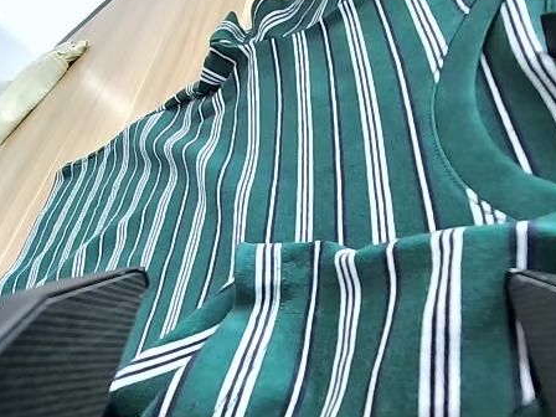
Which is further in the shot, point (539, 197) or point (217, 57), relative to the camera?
point (217, 57)

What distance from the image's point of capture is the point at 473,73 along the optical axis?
155 millimetres

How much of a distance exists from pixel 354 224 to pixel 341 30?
0.478 feet

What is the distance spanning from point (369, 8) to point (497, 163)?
149 mm

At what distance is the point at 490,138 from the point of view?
13.6 cm

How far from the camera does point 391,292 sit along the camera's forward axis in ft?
0.372

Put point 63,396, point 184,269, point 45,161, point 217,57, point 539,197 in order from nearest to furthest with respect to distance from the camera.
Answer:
point 63,396, point 539,197, point 184,269, point 217,57, point 45,161

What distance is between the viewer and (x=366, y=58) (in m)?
0.207

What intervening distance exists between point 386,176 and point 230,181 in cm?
9.9

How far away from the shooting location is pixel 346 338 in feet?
0.384

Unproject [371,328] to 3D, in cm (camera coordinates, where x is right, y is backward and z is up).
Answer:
(2.9, -11.2, -3.7)

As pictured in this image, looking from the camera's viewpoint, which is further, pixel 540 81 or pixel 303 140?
pixel 303 140

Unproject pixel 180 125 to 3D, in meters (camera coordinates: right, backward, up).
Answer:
(-0.074, -0.305, 0.063)

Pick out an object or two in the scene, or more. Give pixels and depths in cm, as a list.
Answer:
- striped cloth [339, 224]: 15.7 cm

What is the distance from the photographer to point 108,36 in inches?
24.04

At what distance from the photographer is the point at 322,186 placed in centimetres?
17.7

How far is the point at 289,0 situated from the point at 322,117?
14.9 cm

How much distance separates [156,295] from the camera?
8.13 inches
